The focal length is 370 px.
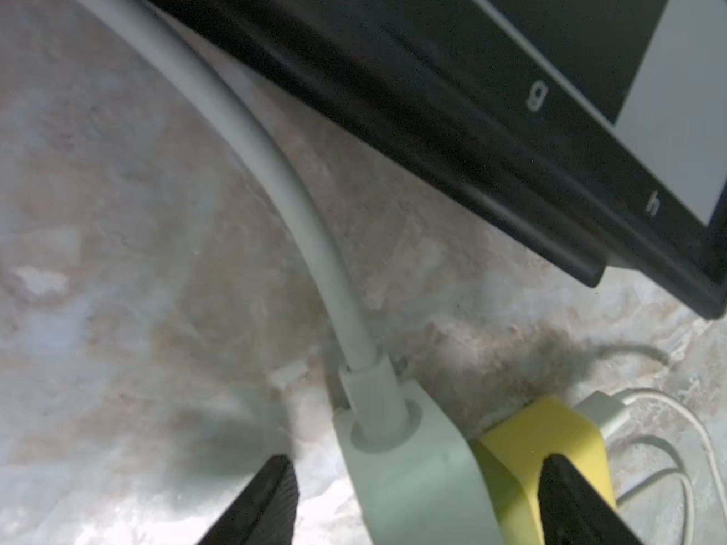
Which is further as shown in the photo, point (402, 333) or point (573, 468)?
point (402, 333)

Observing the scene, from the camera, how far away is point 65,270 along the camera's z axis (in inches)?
3.54

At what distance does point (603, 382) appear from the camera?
0.141 meters

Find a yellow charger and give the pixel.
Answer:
(540, 441)

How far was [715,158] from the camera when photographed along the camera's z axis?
0.268ft

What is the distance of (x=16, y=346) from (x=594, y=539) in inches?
4.77

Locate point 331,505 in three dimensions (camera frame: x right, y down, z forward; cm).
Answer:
(-0.9, 6.6, 11.7)

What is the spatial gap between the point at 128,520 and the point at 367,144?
0.107 m

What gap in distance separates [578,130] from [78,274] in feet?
0.363

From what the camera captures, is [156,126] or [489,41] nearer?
[489,41]

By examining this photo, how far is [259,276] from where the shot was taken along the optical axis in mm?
99

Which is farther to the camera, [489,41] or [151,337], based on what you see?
[151,337]

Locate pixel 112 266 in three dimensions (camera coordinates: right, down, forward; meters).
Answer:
(-0.055, -0.001, 0.092)

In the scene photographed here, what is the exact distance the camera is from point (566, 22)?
0.219ft

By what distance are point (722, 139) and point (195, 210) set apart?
0.130 metres

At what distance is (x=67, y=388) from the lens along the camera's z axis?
9.4 centimetres

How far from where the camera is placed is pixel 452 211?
11.0cm

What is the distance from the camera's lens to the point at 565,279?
0.414 ft
